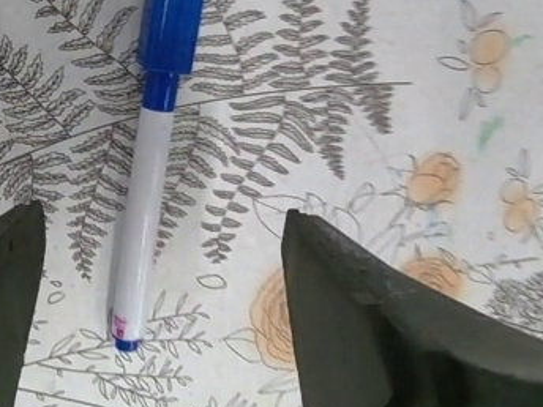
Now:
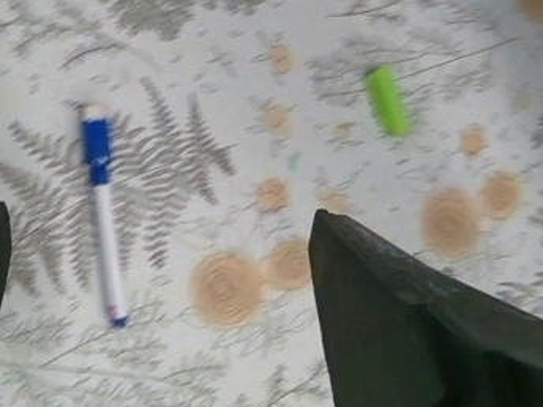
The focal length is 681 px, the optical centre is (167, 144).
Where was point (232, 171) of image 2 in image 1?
[387, 126]
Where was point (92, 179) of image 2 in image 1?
[144, 90]
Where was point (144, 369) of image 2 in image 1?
[147, 406]
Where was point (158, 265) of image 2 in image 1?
[216, 257]
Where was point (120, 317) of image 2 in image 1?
[131, 336]
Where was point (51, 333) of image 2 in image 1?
hidden
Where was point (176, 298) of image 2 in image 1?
[227, 313]
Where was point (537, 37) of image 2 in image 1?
out of view
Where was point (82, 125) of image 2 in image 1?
out of view
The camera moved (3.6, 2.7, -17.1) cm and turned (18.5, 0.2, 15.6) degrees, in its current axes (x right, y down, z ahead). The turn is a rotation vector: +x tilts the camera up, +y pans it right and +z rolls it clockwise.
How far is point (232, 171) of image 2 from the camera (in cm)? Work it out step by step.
In image 1: (387, 126)
Lens distortion: small
Without the rotation = (387, 126) rotated by (-18.5, -0.2, -15.6) degrees = (408, 287)
Shift in x = 408 − 232 = 176 px
Pixels from centre = 408 − 167 = 241 px
Depth = (focal length × move right − pixels from centre × move ahead) / shift = (681 × 3.6 − 241 × (-17.1)) / 176 = (2451.6 − (-4121.1)) / 176 = 6572.7 / 176 = 37.3 cm
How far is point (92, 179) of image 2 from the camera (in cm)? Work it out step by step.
In image 1: (144, 90)
Lens distortion: small
Without the rotation = (144, 90) rotated by (-18.5, -0.2, -15.6) degrees = (157, 319)
Shift in y = 319 − 179 = 140 px
Pixels from centre = 319 − 144 = 175 px
Depth = (focal length × move down − pixels from centre × move ahead) / shift = (681 × 2.7 − 175 × (-17.1)) / 140 = (1838.7 − (-2992.5)) / 140 = 4831.2 / 140 = 34.5 cm
